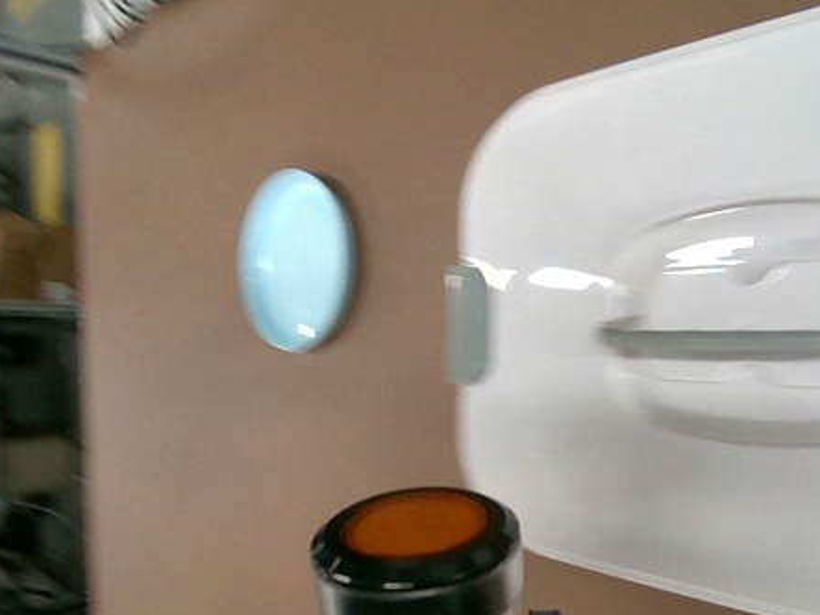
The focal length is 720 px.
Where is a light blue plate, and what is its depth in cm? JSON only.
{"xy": [297, 254], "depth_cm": 75.5}
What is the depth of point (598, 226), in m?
0.34
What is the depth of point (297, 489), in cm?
78.7
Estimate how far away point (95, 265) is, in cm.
115.5
